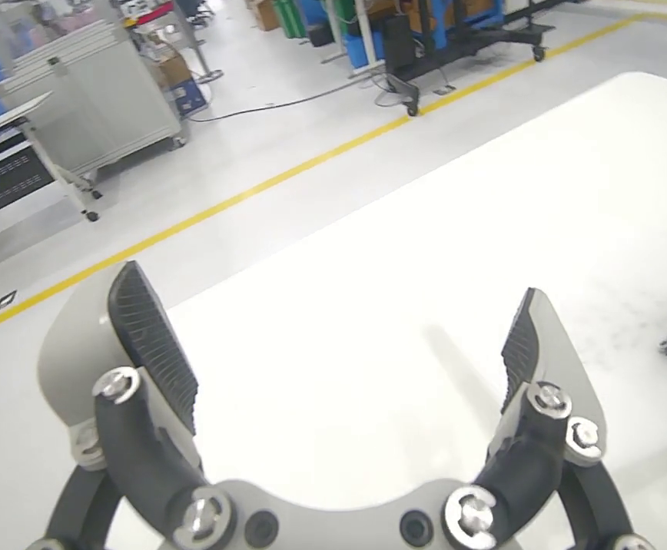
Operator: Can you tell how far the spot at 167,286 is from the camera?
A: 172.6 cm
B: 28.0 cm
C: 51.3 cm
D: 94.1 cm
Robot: A
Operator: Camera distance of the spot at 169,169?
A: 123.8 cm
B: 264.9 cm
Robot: B
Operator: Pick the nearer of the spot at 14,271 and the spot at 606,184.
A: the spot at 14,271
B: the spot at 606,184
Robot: B
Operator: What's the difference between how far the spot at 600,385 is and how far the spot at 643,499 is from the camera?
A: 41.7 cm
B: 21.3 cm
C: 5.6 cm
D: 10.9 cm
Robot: C
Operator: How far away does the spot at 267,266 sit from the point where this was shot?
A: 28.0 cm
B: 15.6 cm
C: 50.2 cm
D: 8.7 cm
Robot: C
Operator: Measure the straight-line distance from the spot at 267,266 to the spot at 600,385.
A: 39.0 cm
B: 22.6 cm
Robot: A
